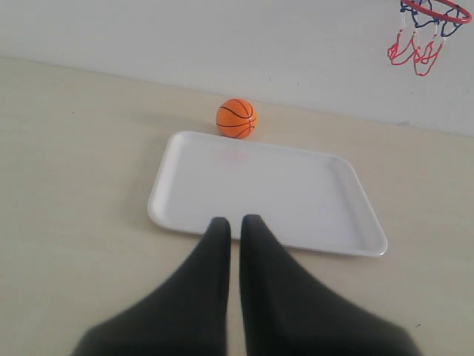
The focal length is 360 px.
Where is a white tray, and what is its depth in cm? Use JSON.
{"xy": [306, 193], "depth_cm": 46.4}
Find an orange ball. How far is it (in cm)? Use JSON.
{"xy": [235, 118], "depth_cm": 51.2}
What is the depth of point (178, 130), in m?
0.544
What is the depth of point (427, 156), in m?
0.613
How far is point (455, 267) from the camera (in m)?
0.397
